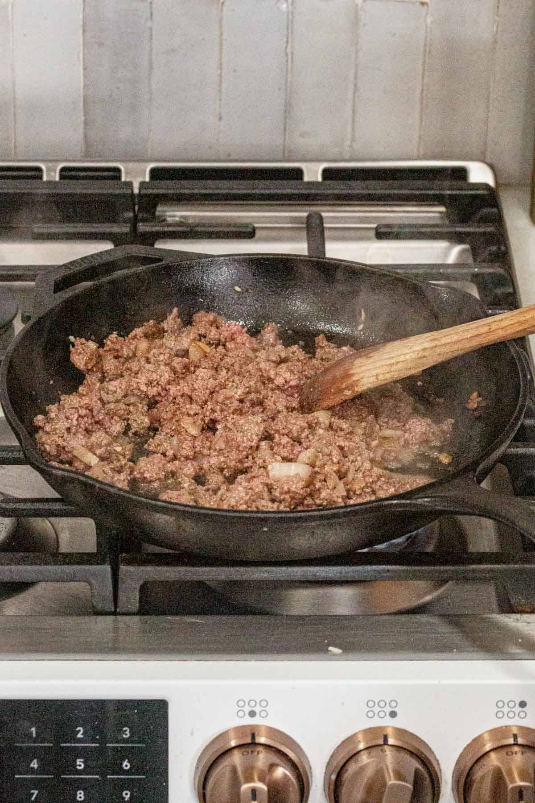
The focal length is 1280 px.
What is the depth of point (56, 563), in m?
0.621
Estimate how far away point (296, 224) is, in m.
0.920
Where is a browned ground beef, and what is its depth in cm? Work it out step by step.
Location: (230, 422)
Edge pixels: (38, 416), (442, 454)
Size in the image = √((442 - 38)² + (454 - 416)²) = 406 px
Physical size ≈ 23.7 cm
Distance = focal length · physical size / size in the image = 1280 · 23.7 / 406 = 74.7 cm
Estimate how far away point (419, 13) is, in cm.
91.3
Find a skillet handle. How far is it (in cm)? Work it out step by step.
Location: (98, 269)
Edge pixels: (35, 290), (208, 254)
Size in the image = √((208 - 35)² + (290 - 254)²) = 177 px
Physical size ≈ 10.8 cm
Distance = focal length · physical size / size in the image = 1280 · 10.8 / 177 = 78.1 cm
